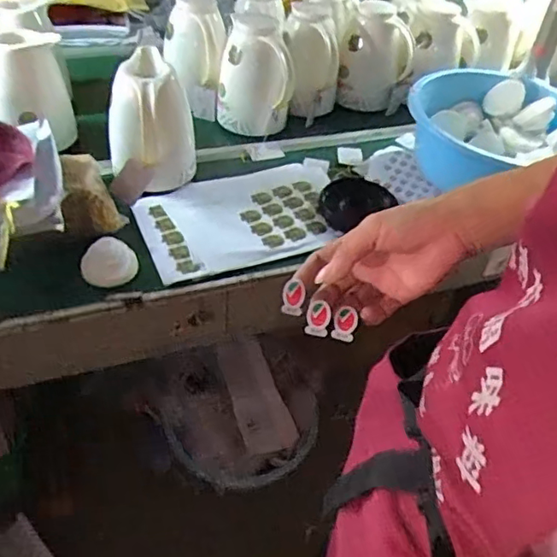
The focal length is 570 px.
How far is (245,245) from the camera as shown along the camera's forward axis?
0.93 meters

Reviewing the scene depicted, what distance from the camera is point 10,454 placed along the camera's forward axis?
4.252ft

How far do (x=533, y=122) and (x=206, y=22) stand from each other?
2.350 feet

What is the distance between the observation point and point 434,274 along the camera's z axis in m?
0.47

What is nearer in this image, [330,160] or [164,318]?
[164,318]

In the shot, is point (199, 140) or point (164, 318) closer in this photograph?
point (164, 318)

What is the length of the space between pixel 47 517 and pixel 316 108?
1101 millimetres

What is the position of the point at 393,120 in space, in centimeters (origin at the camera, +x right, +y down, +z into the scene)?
(27.3, -37.4, 134.6)

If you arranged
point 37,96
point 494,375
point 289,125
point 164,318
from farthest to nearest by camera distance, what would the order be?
point 289,125 → point 37,96 → point 164,318 → point 494,375

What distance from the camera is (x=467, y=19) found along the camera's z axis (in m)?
1.31

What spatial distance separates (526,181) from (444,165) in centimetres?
73.2

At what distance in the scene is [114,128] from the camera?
3.240 ft

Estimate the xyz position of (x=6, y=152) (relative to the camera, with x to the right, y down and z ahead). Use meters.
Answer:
(-0.395, -0.183, 0.824)

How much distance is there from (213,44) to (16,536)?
1163 millimetres

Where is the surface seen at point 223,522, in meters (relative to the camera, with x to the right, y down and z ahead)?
(-0.132, 0.586, 1.363)

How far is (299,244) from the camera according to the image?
0.94 metres

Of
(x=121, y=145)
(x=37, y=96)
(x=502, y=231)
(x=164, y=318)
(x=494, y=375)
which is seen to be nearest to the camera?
(x=494, y=375)

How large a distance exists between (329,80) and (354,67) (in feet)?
0.26

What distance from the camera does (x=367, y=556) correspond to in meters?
0.45

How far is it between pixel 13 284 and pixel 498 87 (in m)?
1.02

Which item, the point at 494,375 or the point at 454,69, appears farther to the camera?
the point at 454,69

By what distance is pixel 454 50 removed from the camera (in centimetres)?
128.6

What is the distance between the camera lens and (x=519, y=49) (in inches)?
54.28
